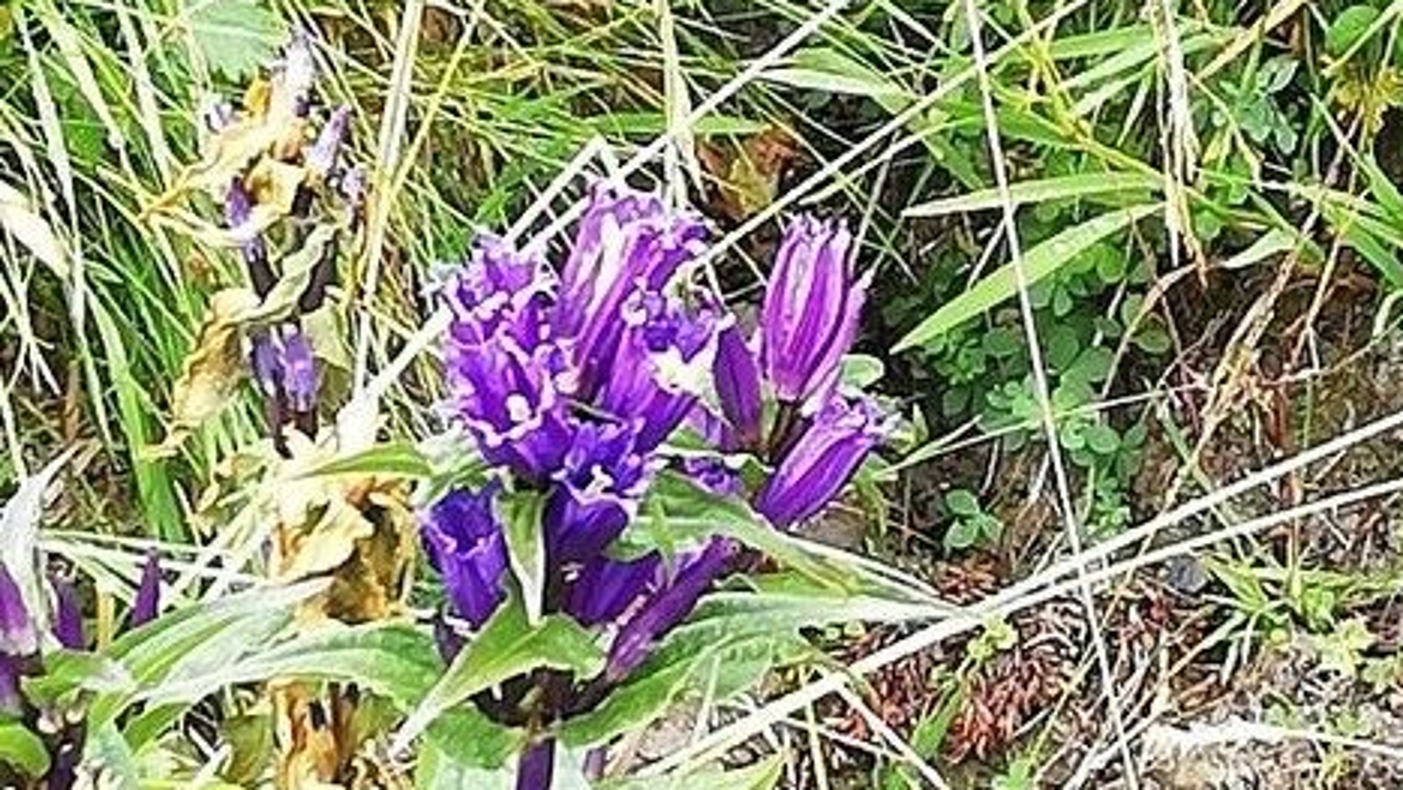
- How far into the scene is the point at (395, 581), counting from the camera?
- 0.793 m
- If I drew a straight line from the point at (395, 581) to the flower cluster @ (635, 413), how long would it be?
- 0.133 m
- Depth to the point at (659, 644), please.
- 0.711 m
